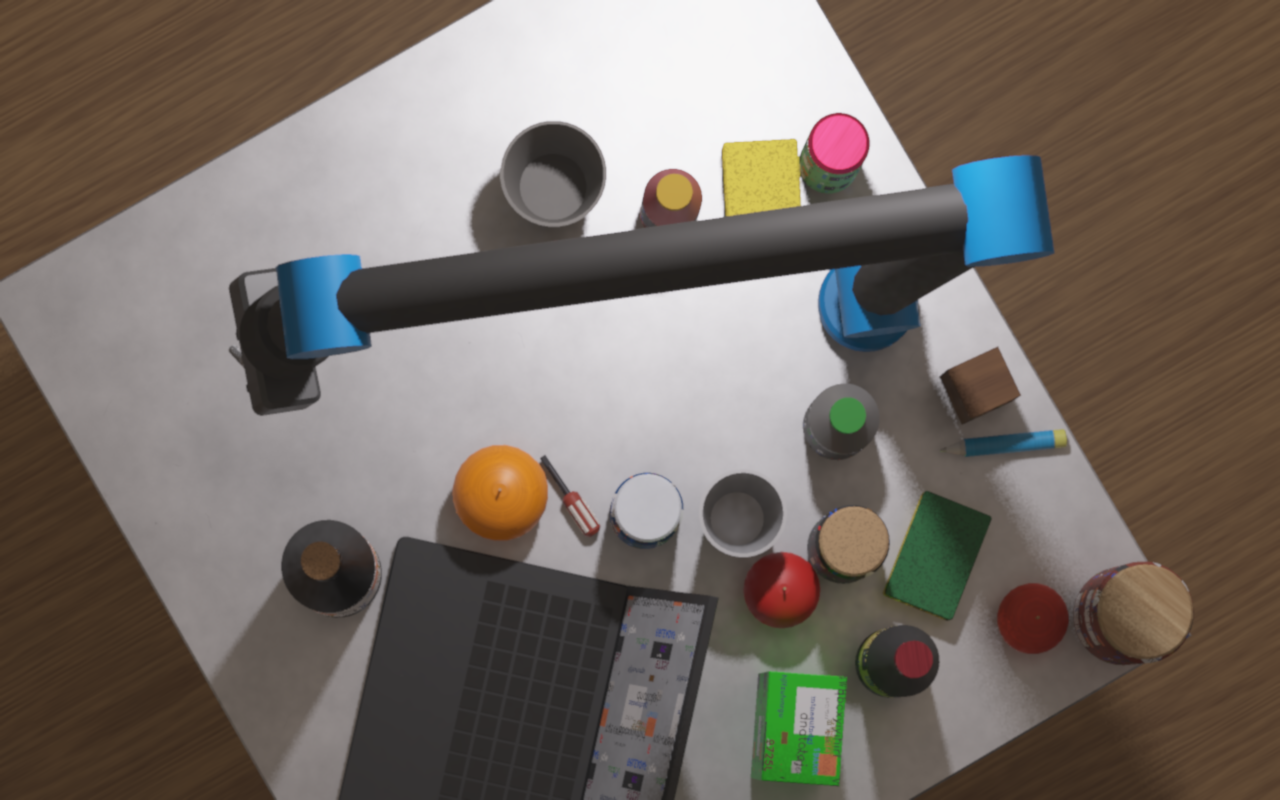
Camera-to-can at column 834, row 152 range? approx. 3.43 m
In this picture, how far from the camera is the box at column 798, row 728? approx. 3.35 m
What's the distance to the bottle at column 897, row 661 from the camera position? approx. 3.30 m
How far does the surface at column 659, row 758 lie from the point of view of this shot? approx. 3.36 m
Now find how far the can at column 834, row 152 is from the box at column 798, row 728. approx. 0.49 m
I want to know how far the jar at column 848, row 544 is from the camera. approx. 3.40 m
